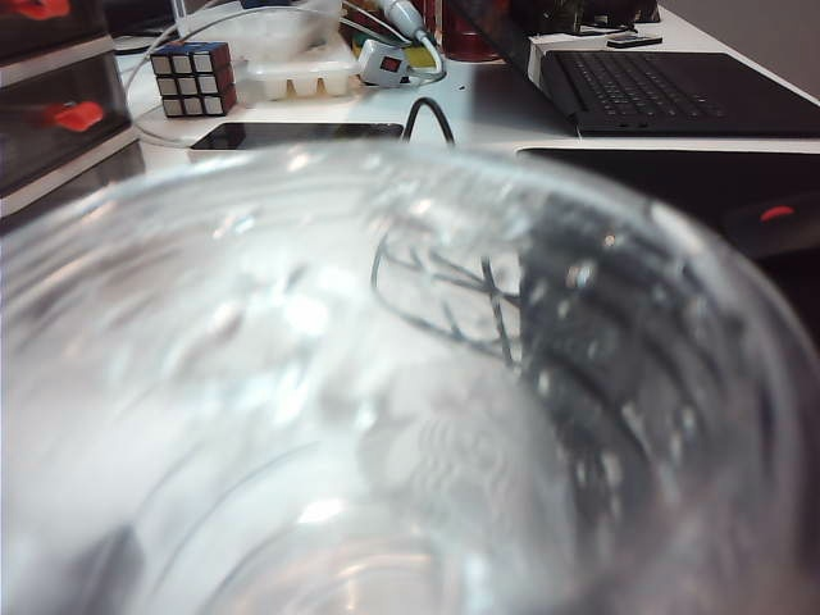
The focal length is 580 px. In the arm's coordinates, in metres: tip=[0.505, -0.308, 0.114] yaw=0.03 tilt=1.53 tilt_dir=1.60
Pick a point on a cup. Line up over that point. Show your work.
Cup: at (423, 386)
Where the gripper would land: below the image
Gap right in the image ≈ 0.001 m
Gap up in the image ≈ 0.141 m
Image right, in the arm's axes = (cos(yaw), sin(yaw)) = (cos(0.03), sin(0.03)) = (1.000, 0.030)
Image up, in the arm's axes = (-sin(yaw), cos(yaw)) = (-0.030, 1.000)
Move = gap right · image right + gap up · image up = 0.001 · (1.000, 0.030) + 0.141 · (-0.030, 1.000) = (-0.003, 0.141) m
New position = tip + move = (0.505, -0.308) + (-0.003, 0.141) = (0.502, -0.167) m
Length of the move = √((-0.003)² + 0.141²) = 0.141 m
Lined up before the move (within 0.02 m)? 0.141 ≥ 0.02, so no
